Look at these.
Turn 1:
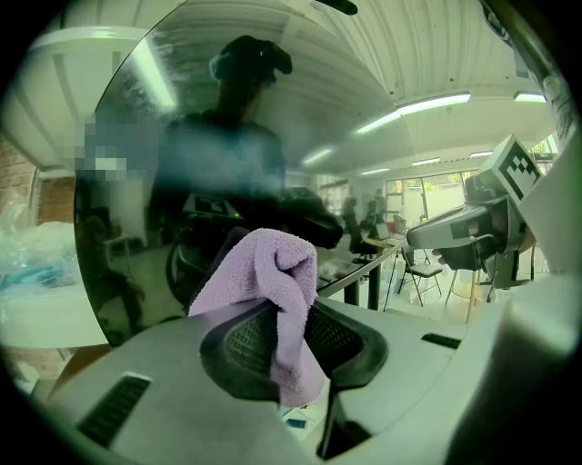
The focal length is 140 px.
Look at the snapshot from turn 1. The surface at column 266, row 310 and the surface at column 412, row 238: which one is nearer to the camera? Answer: The surface at column 266, row 310.
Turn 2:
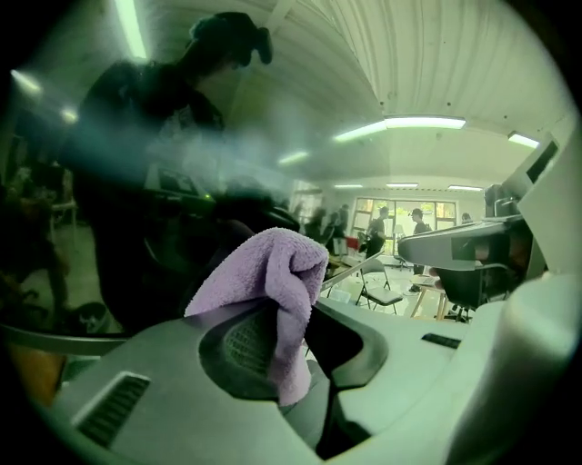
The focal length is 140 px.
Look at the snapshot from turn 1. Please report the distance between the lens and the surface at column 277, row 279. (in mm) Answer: Around 80 millimeters.
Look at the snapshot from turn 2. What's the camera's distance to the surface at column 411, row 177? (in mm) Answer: Around 3033 millimeters.
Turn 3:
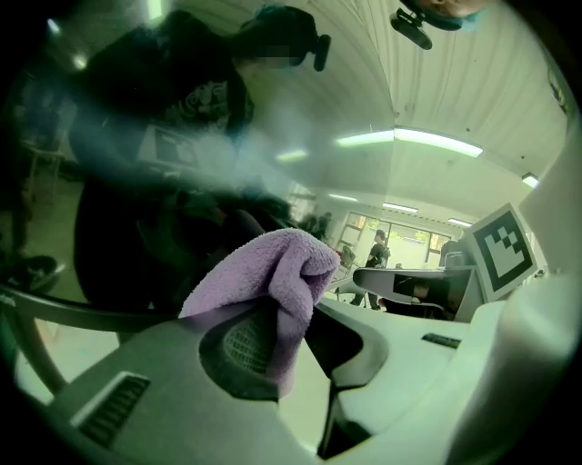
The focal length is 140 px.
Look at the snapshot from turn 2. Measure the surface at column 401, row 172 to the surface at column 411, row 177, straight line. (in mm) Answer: Around 367 millimeters.
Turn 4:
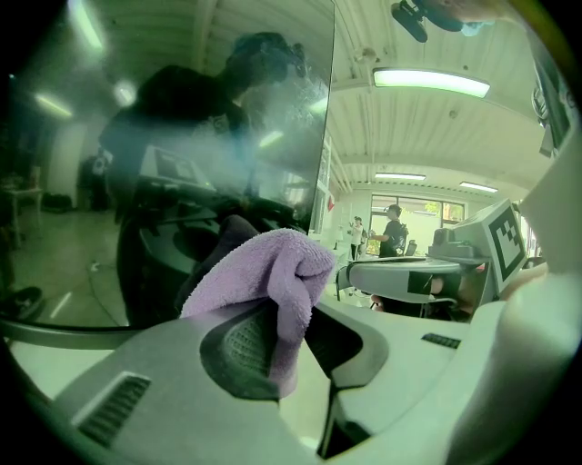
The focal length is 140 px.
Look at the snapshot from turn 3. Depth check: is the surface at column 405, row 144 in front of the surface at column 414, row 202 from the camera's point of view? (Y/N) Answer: Y.
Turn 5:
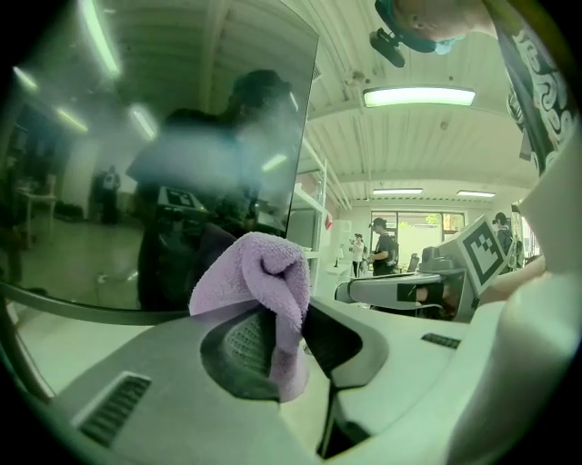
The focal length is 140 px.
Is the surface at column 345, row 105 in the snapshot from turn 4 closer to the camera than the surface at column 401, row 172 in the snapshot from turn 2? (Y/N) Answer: Y.
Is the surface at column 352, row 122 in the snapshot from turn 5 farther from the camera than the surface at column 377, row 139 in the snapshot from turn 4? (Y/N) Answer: N.
